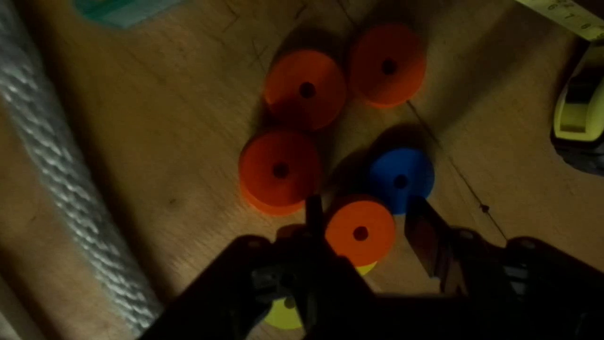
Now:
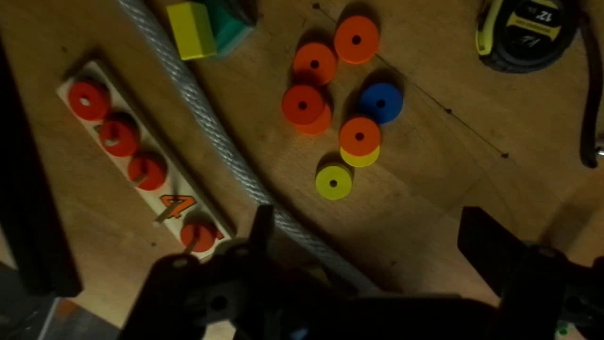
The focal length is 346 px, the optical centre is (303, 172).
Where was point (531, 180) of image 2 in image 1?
hidden
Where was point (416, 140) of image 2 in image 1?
hidden
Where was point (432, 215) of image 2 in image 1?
out of view
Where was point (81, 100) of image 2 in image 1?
out of view
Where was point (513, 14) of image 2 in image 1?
out of view
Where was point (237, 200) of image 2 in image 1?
[91, 314]
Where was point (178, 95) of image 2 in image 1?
out of view
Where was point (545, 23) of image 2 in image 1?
out of view
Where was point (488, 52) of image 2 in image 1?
[590, 138]
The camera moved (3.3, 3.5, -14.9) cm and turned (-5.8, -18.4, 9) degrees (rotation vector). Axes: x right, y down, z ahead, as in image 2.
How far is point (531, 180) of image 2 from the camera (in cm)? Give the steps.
Match in image 1: hidden, so can't triangulate
Depth ≈ 32.1 cm
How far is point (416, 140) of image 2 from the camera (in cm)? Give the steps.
Match in image 1: hidden, so can't triangulate
Depth ≈ 31.8 cm
